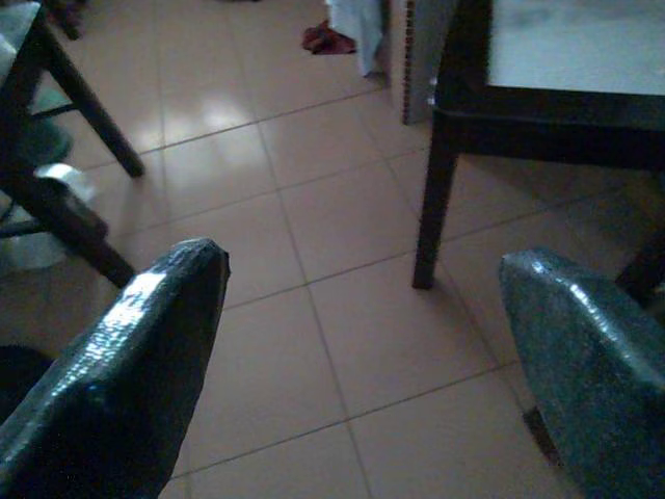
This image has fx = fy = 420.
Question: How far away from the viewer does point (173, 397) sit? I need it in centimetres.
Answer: 7.2 centimetres

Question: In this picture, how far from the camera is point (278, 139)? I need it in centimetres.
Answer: 111.8 centimetres

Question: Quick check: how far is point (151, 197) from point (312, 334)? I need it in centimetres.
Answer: 55.8 centimetres

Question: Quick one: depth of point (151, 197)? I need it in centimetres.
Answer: 105.5 centimetres

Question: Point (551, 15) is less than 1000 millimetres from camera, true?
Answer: yes

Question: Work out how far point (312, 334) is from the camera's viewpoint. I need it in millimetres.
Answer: 815 millimetres

